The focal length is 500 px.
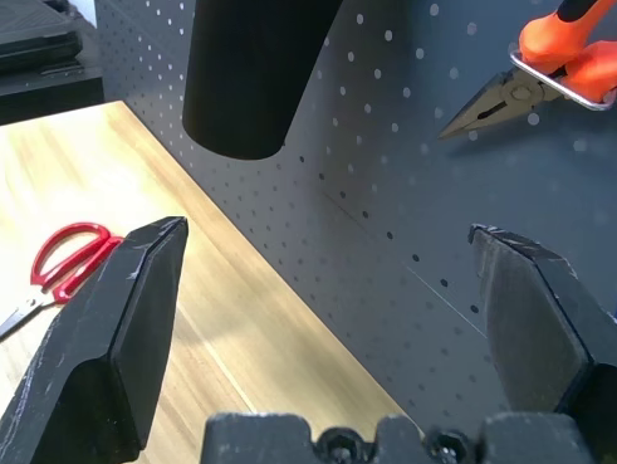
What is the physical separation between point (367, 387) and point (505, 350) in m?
0.32

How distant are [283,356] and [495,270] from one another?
1.077 ft

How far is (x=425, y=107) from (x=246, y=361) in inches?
9.71

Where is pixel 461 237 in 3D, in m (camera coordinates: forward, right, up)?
(0.300, 0.091, -0.003)

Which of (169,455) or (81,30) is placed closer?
(169,455)

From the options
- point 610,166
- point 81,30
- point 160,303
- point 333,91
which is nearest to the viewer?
point 160,303

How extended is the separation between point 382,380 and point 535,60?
0.948ft

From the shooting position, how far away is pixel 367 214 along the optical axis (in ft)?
1.17

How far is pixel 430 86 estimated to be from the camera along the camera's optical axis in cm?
27.7

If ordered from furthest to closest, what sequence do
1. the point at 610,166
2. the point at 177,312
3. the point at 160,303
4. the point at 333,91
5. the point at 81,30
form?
the point at 81,30 > the point at 177,312 > the point at 333,91 > the point at 610,166 > the point at 160,303

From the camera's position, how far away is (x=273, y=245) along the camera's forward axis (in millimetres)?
474

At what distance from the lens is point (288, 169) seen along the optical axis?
0.41 m

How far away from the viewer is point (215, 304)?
444 millimetres

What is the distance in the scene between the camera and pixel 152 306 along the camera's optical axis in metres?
0.10

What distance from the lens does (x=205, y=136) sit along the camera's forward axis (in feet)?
0.87

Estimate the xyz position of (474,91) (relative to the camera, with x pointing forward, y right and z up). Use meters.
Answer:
(0.258, 0.086, 0.073)

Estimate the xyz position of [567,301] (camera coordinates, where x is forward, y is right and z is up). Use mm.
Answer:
(92, 47, -12)

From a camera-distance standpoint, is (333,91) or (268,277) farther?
(268,277)

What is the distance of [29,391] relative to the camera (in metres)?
0.07

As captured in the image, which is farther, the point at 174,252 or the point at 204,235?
the point at 204,235

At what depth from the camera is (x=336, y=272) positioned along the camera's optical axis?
411mm

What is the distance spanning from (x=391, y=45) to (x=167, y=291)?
9.02 inches

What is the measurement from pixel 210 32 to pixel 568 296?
19.9cm
